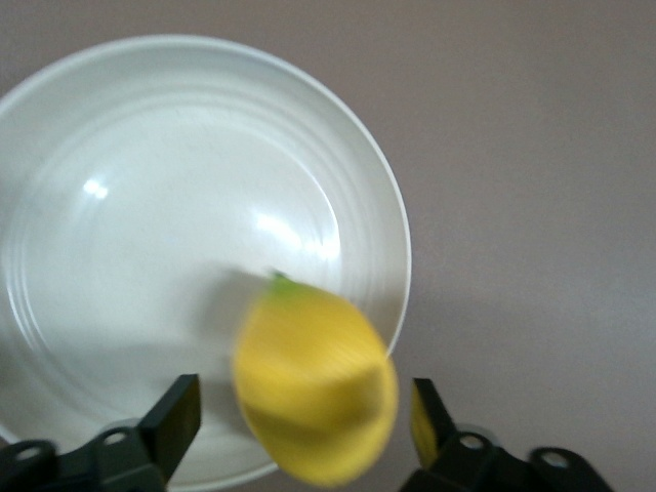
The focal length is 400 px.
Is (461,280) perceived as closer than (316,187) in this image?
No

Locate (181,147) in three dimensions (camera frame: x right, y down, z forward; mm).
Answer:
(-67, -46, 177)

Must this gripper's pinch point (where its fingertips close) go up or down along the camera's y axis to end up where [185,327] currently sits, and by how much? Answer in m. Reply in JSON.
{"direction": "up", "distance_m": 0.027}

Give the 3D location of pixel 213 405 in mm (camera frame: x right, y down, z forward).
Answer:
(-55, 72, 185)

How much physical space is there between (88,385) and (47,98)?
116mm

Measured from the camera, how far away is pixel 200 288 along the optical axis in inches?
7.18

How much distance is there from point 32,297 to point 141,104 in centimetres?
9.0

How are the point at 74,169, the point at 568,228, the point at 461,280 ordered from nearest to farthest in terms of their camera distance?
the point at 74,169 → the point at 461,280 → the point at 568,228

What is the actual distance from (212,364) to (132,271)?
0.056 metres

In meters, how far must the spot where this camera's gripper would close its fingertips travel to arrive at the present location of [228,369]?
0.045

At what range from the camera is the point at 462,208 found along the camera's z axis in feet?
0.804

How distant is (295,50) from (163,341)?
0.509 feet

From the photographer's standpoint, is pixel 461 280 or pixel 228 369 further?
pixel 461 280

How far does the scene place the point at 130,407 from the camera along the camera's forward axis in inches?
6.79

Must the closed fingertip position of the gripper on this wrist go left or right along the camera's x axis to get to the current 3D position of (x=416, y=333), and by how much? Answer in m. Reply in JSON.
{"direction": "right", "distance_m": 0.062}

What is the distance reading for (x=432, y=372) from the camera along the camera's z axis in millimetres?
245

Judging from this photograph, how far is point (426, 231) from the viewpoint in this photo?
0.236 meters

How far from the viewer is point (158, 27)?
177 mm

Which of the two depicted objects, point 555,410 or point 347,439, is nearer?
point 347,439

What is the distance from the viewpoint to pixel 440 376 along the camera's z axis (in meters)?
0.248

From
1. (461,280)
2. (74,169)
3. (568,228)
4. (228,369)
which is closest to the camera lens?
(74,169)

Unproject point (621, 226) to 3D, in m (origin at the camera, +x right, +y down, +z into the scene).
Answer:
(0.224, -0.019, 0.303)

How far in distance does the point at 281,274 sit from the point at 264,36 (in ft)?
0.385

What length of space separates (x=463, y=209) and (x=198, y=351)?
172 millimetres

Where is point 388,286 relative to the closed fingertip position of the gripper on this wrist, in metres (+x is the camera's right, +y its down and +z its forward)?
(0.040, -0.044, 0.041)

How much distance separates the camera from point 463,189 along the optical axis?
244 mm

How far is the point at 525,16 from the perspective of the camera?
10.07 inches
